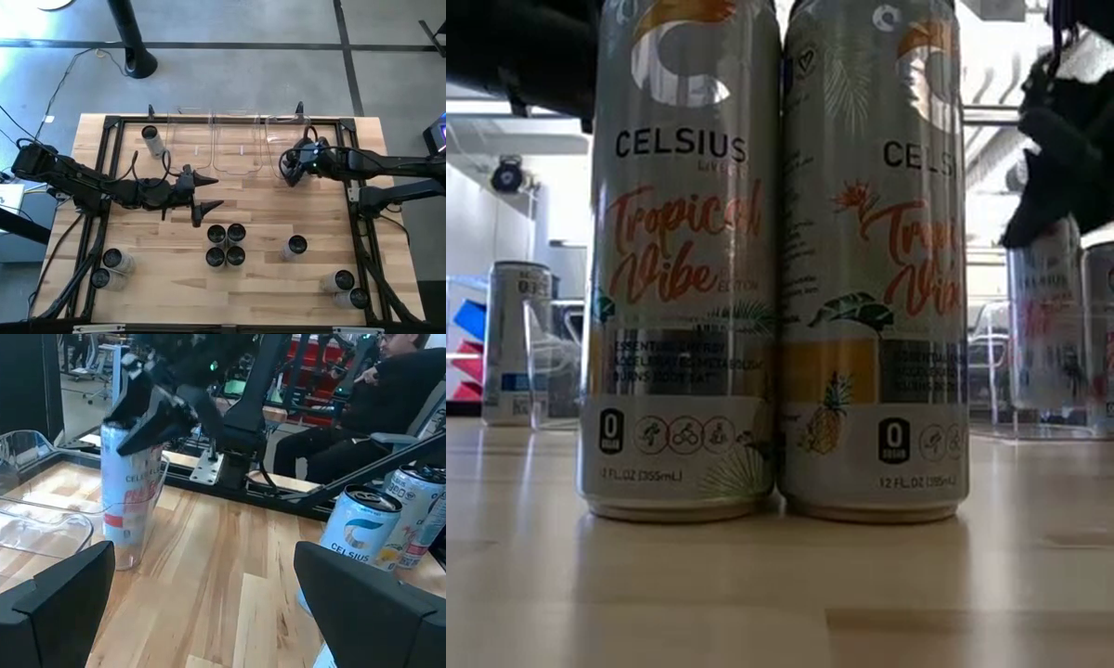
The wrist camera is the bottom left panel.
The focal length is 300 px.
- The can near (125, 492), relative to the gripper: left side or right side?
- Left
- The can near (125, 492) — how far ahead of the fingertips along the approach axis?
- 222 mm
